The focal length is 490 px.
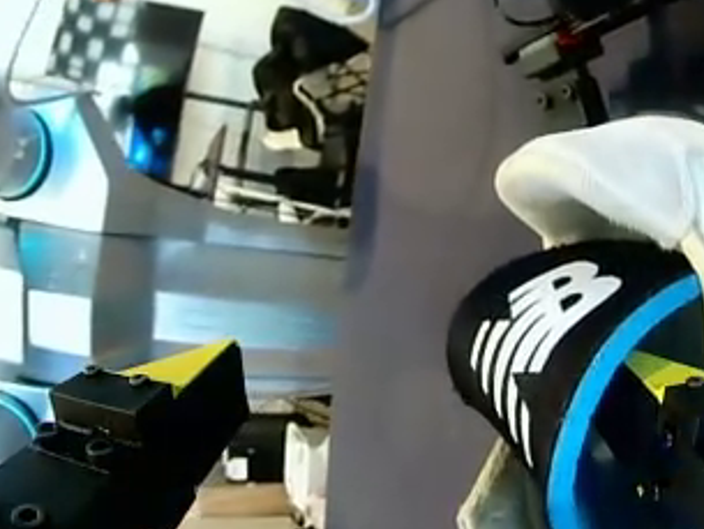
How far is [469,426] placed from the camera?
30.7cm

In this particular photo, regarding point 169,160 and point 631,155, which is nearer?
point 631,155

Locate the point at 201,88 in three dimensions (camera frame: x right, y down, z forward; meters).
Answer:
(-0.886, -0.963, 2.569)

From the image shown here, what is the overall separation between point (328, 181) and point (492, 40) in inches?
84.08

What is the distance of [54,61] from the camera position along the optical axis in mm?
2177

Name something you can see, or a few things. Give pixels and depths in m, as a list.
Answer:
- black insole (541, 343): 0.096 m

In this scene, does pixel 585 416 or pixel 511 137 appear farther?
pixel 511 137

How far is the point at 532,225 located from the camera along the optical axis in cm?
12.1

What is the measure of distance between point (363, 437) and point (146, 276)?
1.411 feet

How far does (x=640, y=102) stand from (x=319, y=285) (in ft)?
2.284

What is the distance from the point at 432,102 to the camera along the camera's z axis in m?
0.378

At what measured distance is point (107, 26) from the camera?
2.234m

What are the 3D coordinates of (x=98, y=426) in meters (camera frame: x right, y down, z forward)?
(-0.046, 0.030, 0.075)

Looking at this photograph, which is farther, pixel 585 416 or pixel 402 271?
pixel 402 271

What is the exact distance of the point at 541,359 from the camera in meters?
0.093

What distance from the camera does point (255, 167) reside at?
2.745 metres

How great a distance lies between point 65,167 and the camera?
0.582m

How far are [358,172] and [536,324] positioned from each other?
1.379 ft
